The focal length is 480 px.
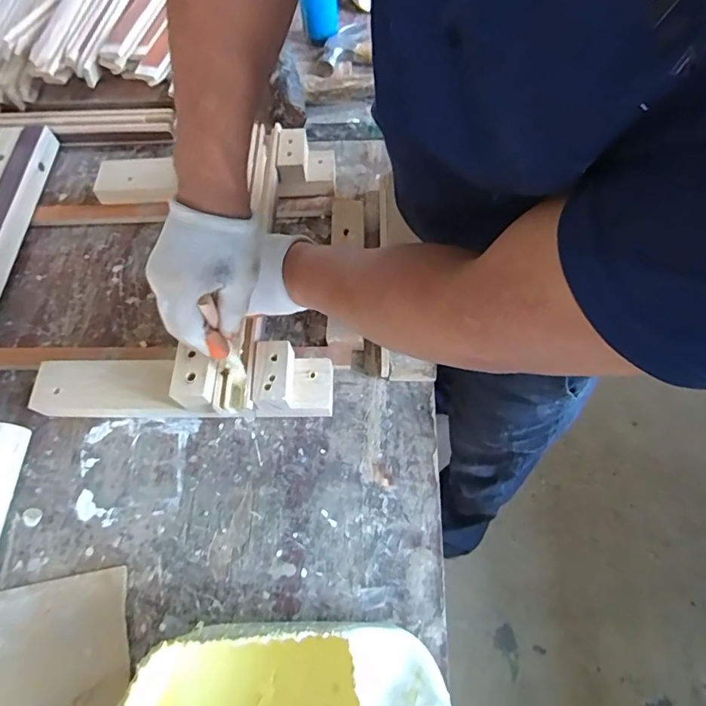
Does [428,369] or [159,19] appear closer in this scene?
[428,369]

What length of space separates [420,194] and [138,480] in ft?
1.39

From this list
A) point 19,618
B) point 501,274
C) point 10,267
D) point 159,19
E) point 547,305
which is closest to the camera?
point 547,305

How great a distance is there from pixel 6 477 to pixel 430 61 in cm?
56.4

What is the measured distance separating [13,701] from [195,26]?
0.58m

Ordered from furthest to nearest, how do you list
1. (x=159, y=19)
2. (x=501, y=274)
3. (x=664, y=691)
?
(x=664, y=691)
(x=159, y=19)
(x=501, y=274)

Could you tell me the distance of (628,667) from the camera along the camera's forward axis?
3.345 ft

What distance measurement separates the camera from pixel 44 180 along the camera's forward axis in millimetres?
702

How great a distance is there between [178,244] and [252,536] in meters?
0.31

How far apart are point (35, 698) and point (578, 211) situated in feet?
1.92

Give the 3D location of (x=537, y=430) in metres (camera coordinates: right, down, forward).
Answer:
(0.239, 0.100, 0.619)

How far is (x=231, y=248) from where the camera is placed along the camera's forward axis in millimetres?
352

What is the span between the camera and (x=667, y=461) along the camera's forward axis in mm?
1195

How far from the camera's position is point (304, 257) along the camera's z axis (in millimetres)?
453

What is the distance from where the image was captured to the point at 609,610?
107.6cm

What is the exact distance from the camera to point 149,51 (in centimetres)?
75.5

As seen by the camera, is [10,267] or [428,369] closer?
[428,369]

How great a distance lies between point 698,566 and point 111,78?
1542mm

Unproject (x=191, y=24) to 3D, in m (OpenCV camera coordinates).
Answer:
(-0.105, -0.213, 0.309)

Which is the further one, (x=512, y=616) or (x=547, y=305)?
(x=512, y=616)

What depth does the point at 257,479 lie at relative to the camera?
0.53 m

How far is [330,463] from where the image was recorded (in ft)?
1.74

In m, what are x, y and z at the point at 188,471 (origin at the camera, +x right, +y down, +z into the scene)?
(-0.184, 0.132, 0.532)
